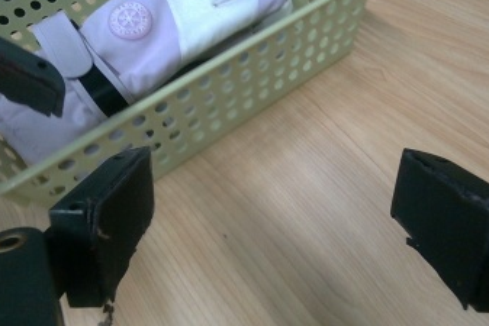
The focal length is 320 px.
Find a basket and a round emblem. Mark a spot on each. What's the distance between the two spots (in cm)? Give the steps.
Basket: at (174, 122), depth ≈ 20.0 cm
Round emblem: at (129, 16), depth ≈ 22.2 cm
Gap in the image plane ≈ 8.5 cm
Depth gap = 22.2 − 20.0 = 2.2 cm
Straight-line distance = √(gap in the image plane² + depth gap²) = √(8.5² + 2.2²) = 8.8 cm
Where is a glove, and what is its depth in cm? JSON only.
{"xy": [157, 25], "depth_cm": 22.4}
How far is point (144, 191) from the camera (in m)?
0.086
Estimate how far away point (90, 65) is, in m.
0.206
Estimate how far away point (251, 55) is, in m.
0.198
